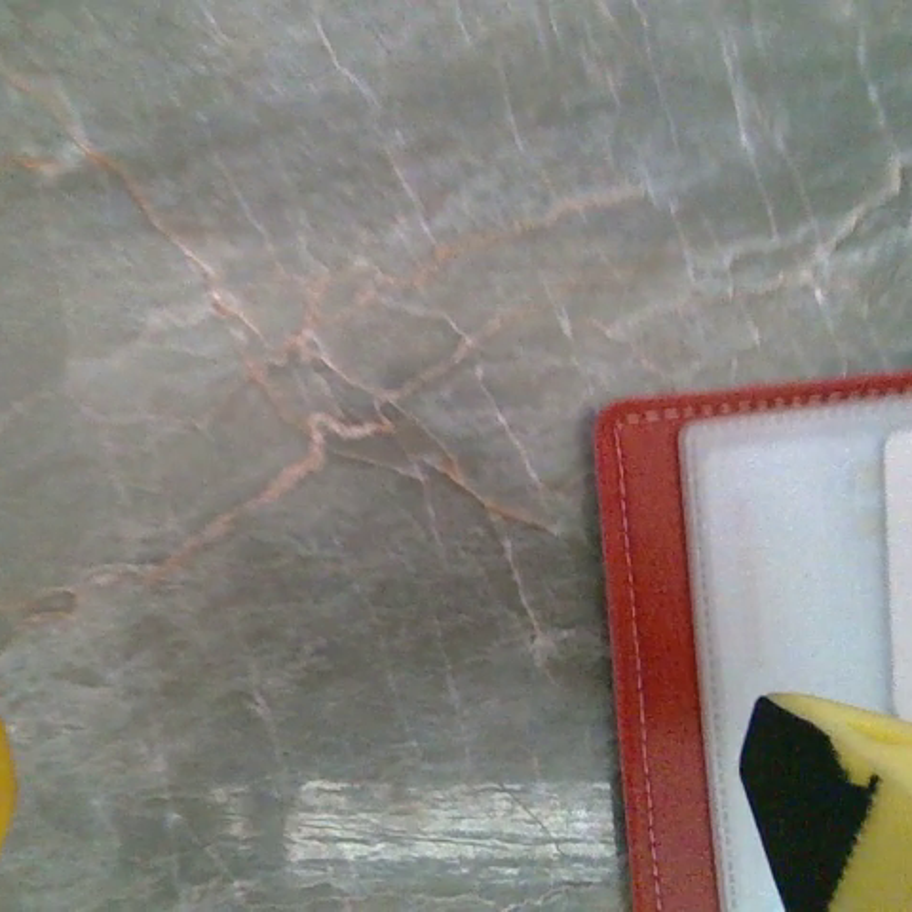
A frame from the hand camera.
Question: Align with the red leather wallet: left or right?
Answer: right

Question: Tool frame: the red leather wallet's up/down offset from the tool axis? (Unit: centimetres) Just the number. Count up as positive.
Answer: -4.8

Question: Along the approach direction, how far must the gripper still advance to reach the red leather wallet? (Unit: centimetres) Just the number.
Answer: 1.8

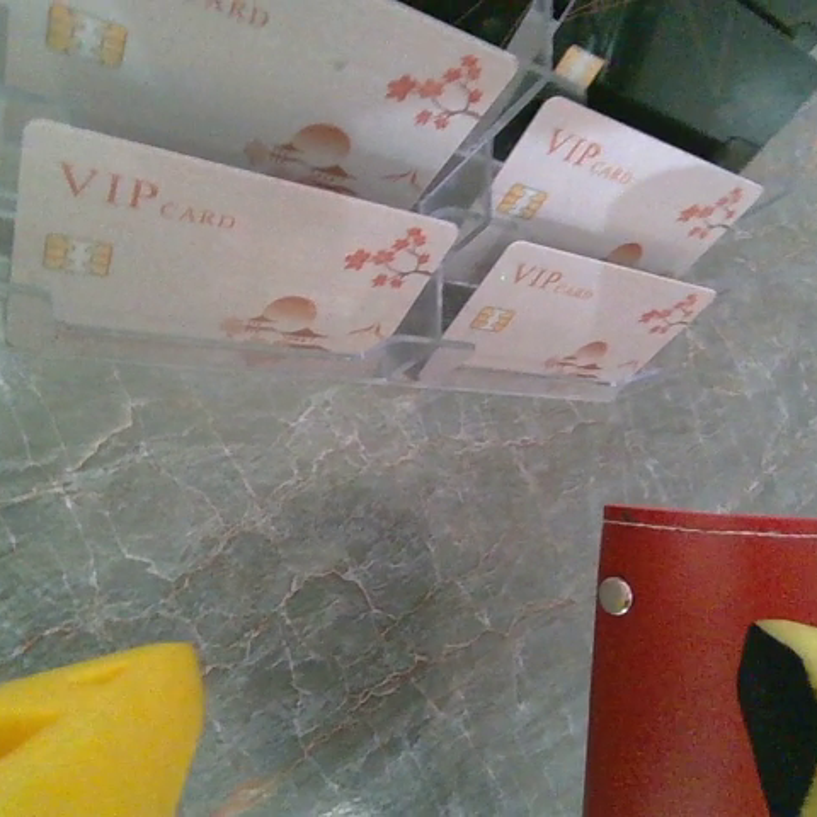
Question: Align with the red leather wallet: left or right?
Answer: right

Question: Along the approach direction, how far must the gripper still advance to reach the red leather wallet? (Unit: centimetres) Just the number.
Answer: 2.6

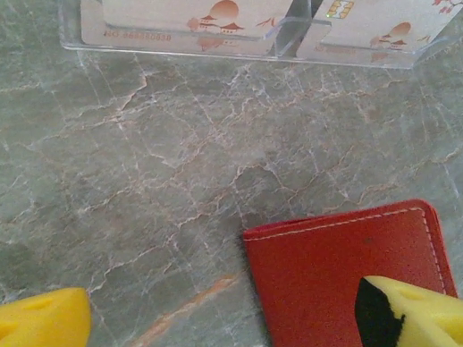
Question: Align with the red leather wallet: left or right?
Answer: right

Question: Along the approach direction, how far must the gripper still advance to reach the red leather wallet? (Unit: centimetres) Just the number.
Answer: 4.4

